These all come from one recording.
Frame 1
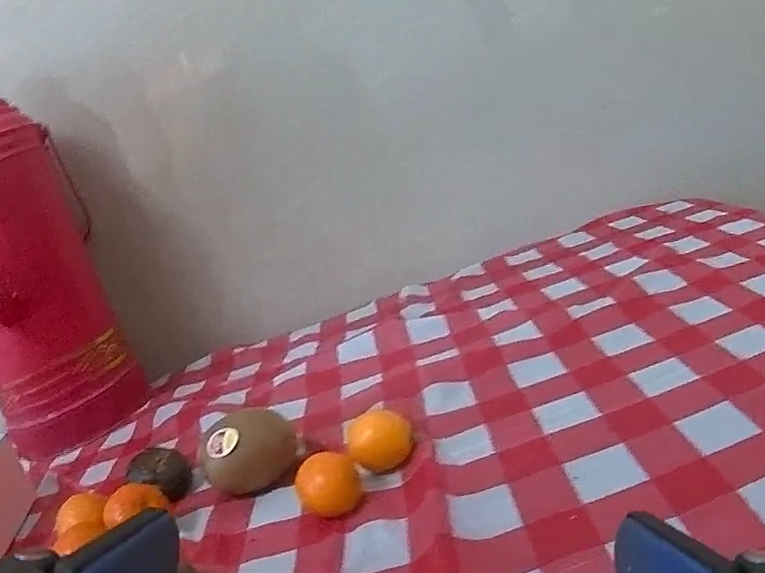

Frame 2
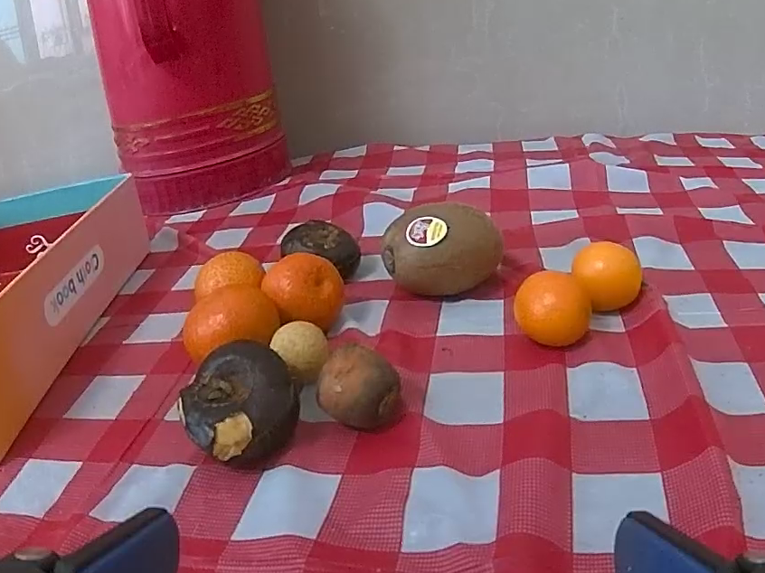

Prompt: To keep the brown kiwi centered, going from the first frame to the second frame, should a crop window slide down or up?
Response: up

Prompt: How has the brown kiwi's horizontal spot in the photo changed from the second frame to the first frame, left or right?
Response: left

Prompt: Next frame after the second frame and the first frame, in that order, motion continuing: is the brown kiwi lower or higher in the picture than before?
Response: lower

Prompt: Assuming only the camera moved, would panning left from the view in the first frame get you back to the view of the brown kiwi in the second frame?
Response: yes

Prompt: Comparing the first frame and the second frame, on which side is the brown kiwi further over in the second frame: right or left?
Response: right

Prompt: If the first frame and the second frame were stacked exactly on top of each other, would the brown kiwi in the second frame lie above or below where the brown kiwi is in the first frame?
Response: above

